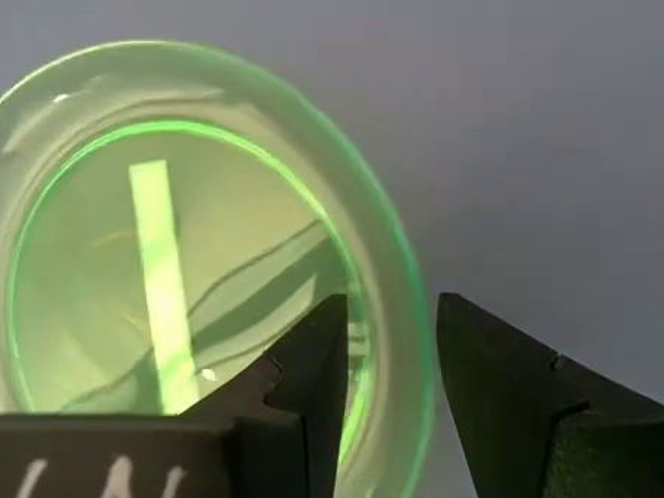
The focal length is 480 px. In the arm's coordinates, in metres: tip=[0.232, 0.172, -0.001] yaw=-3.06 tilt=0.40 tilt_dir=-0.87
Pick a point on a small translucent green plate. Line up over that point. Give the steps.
Small translucent green plate: pixel (167, 249)
Spot straight below the gripper: (391, 318)
Error right in the image ~ -0.061 m
Error up in the image ~ 0.016 m
Image right, in the arm's axes = (cos(yaw), sin(yaw)) = (cos(-3.06), sin(-3.06)) = (-0.997, -0.082)
Image up, in the arm's axes = (-sin(yaw), cos(yaw)) = (0.082, -0.997)
Move = error right * image right + error up * image up = -0.061 * (-0.997, -0.082) + 0.016 * (0.082, -0.997) = (0.062, -0.011) m
Target = tip + move = (0.232, 0.172) + (0.062, -0.011) = (0.294, 0.161) m
Distance to move = sqrt(0.062**2 + (-0.011)**2) = 0.063 m
Already lined up (within 0.02 m)? 0.063 >= 0.02, so no
